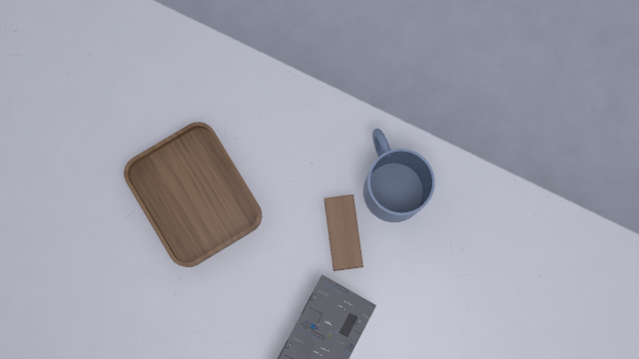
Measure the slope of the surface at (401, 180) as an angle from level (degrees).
0 degrees
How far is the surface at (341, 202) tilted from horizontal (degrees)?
0 degrees
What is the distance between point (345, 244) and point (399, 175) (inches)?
4.5 inches
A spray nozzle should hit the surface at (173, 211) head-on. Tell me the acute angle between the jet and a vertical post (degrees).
0 degrees
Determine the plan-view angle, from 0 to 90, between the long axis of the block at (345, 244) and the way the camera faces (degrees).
9 degrees
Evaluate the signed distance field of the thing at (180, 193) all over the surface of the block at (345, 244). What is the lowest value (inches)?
3.2 inches
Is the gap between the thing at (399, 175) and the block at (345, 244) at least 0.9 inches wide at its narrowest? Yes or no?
no
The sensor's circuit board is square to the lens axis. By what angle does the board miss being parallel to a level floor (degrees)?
7 degrees
